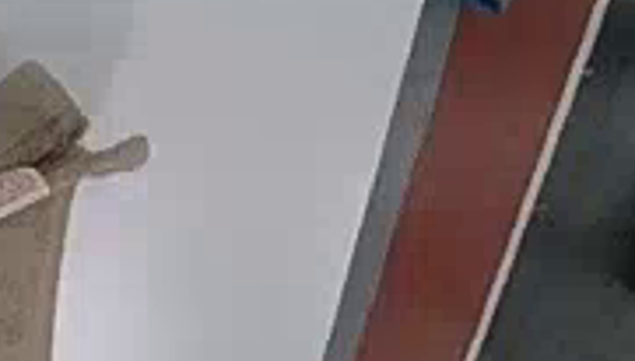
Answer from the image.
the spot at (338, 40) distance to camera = 0.370 m.
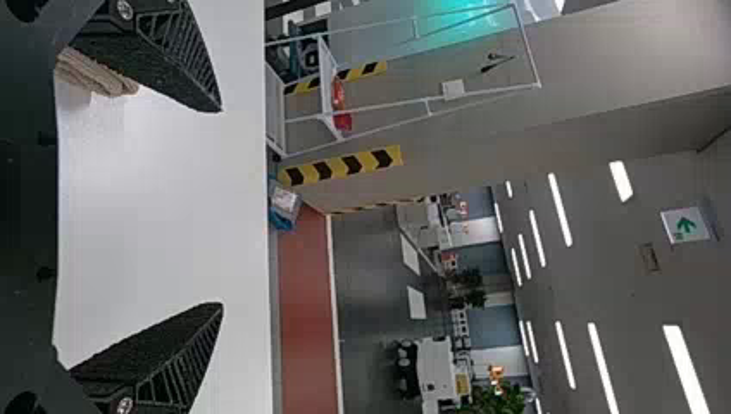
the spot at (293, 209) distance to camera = 2.241 m.
